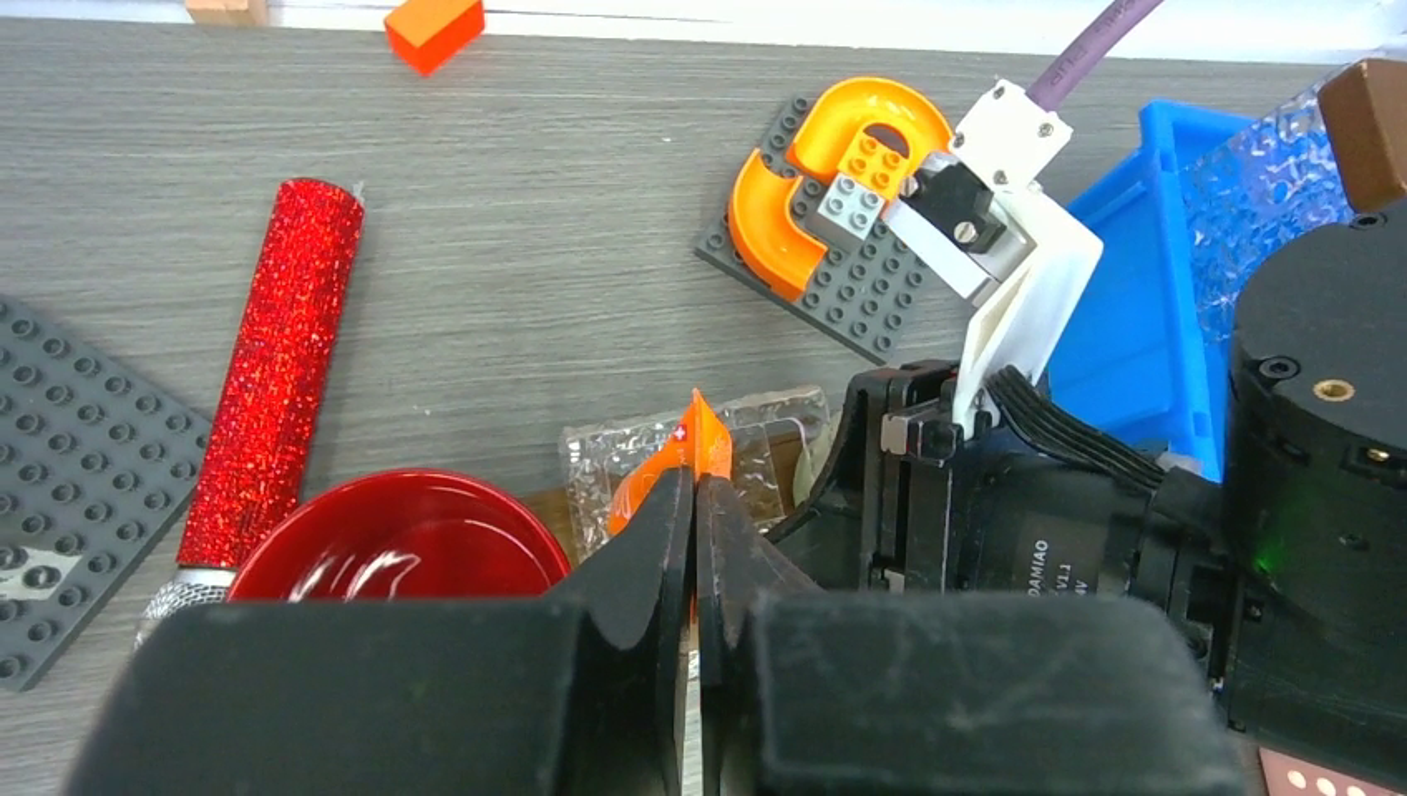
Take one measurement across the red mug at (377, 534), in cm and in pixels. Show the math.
True span ≈ 8.0 cm
Opposite edges: (268, 537), (548, 531)
Span in the image = sqrt((548 - 268)^2 + (537 - 531)^2) = 280 px
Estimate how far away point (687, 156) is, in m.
0.43
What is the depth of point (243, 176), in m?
0.37
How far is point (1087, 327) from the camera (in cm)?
40.3
